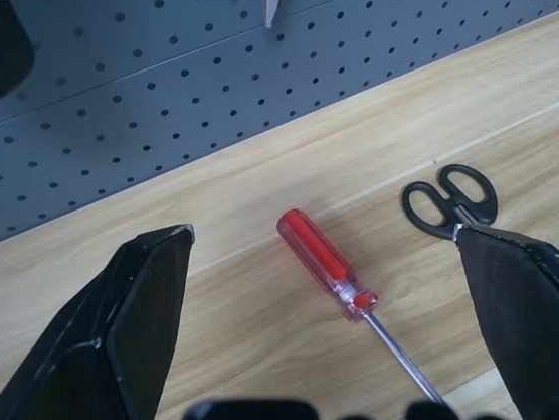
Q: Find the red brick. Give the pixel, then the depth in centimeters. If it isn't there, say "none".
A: none
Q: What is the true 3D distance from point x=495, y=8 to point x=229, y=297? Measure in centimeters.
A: 33.2 centimeters
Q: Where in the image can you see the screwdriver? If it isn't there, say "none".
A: x=324, y=272
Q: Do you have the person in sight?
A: no
